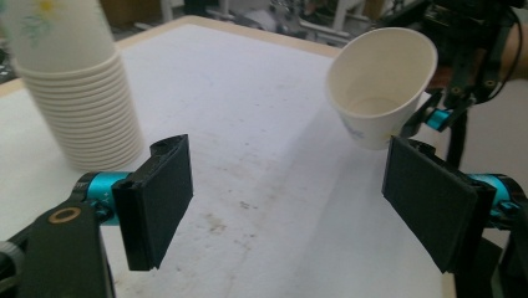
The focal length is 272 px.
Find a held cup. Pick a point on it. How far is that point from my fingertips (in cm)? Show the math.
Where the fingertips would meet: pixel (287, 166), depth ≈ 11.4 cm
Held cup: pixel (380, 87), depth ≈ 23.6 cm
Ahead = object depth - fingertip depth = 23.6 - 11.4 = 12.2 cm
Right of the fingertips ≈ 9.2 cm
Down from the fingertips ≈ -6.1 cm
Straight-line distance = √(ahead² + right² + down²) = √(12.2² + 9.2² + (-6.1)²) = 16.5 cm
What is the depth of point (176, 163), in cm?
8.9
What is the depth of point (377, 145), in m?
0.236
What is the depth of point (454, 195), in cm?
7.1
